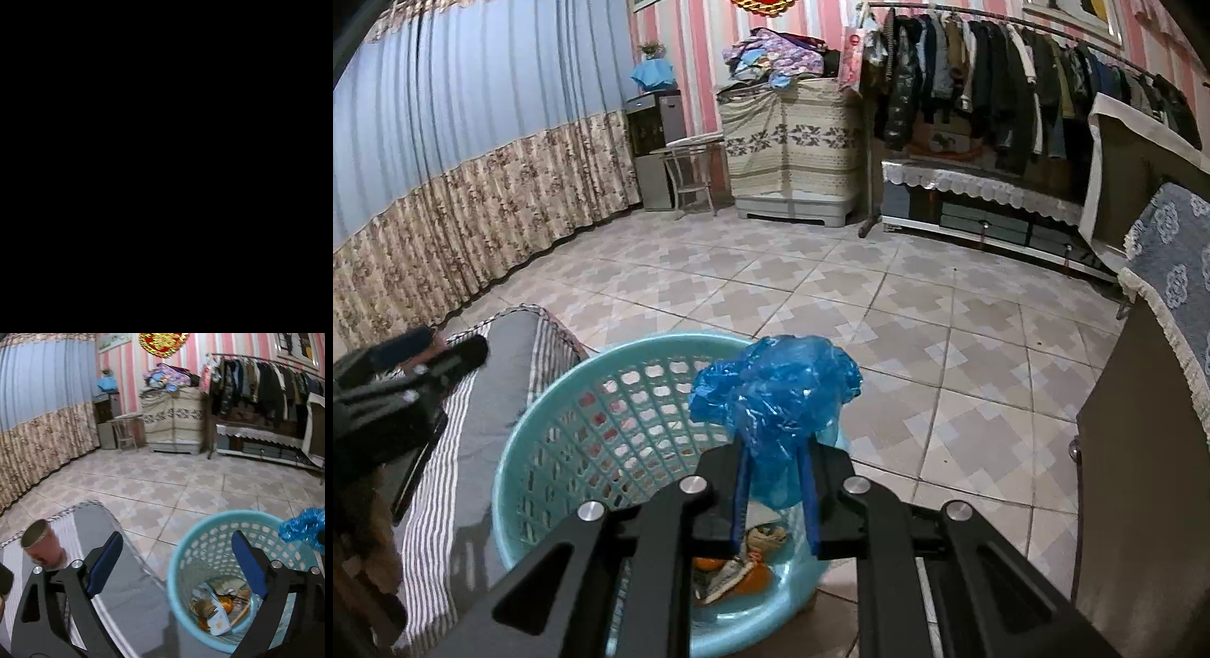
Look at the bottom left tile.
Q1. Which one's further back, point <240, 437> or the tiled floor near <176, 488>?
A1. I'd go with point <240, 437>.

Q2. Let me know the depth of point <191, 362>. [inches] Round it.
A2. Close to 61 in.

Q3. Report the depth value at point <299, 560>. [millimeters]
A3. Its depth is about 175 mm.

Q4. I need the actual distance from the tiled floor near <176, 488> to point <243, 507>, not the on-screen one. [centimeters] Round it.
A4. Around 56 cm.

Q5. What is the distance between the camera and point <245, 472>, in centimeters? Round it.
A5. It's about 141 cm away.

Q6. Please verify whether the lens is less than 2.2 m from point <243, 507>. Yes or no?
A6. yes

